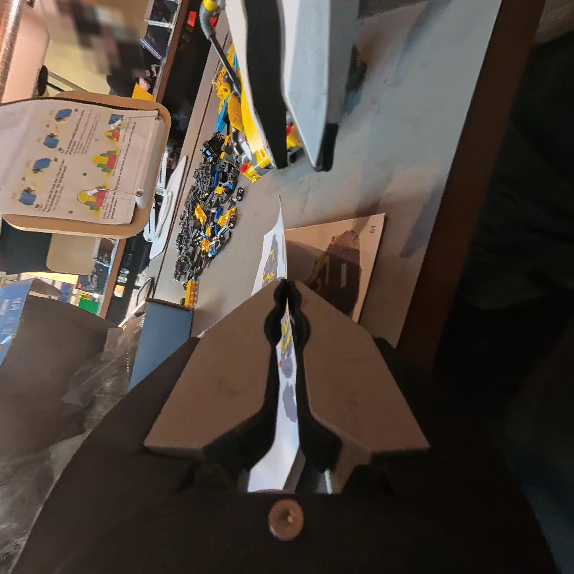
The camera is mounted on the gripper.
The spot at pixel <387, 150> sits 6.7 in from the camera.
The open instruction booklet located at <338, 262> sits 6.9 in from the camera.
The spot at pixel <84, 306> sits 70.7 in from the camera.
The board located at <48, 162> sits 22.5 in from the camera.
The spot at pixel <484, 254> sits 11.5 in from the camera.
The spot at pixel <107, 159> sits 23.3 in from the camera.
